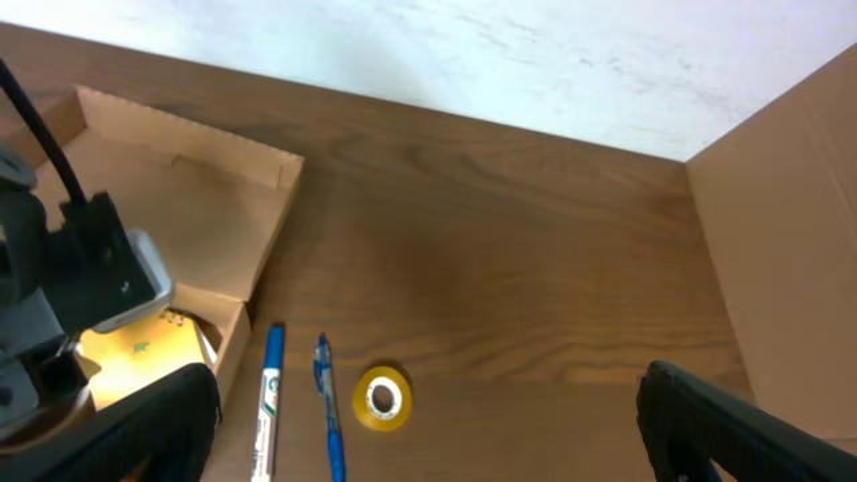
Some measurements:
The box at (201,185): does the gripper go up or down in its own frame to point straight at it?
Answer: Down
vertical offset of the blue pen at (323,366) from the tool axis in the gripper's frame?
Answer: 21.0 cm down
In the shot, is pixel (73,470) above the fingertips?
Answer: No
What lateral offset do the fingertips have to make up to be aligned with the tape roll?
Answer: 4.3 cm to the left
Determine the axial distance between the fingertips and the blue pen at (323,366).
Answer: Around 25.3 cm
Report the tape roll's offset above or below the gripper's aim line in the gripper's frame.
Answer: 24.5 cm down
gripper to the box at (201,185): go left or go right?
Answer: Left
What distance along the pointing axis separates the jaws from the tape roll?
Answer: Around 22.1 cm
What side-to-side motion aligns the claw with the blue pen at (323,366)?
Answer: 9.8 cm to the left
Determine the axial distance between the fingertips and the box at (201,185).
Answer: Around 33.0 cm
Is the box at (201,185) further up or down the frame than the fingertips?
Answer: Up
